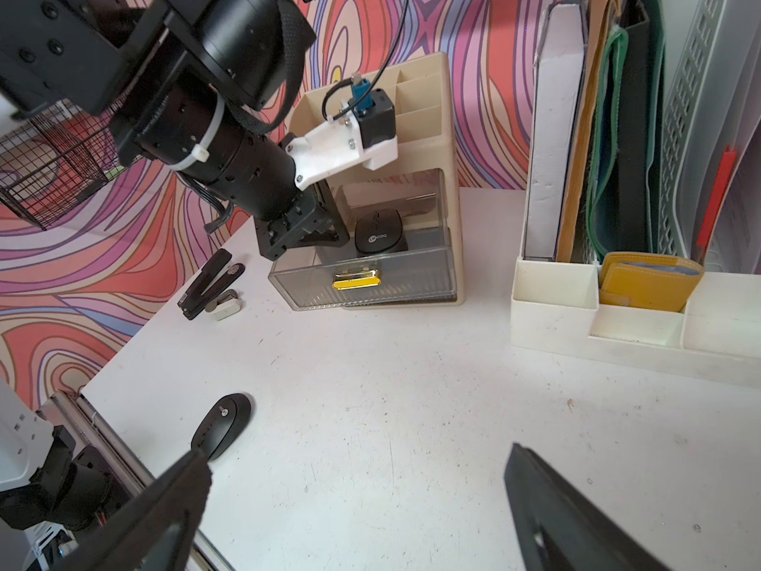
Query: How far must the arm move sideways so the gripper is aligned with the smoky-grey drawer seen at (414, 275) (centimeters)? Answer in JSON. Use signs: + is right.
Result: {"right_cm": 4.8}
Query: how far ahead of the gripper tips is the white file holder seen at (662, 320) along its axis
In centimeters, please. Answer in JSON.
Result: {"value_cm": 24.4}
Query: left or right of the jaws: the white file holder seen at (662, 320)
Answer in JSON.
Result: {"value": "right"}
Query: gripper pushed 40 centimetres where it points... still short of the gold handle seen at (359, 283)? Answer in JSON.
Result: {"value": false}
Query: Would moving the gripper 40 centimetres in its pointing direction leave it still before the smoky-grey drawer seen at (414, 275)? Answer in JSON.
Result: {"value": false}
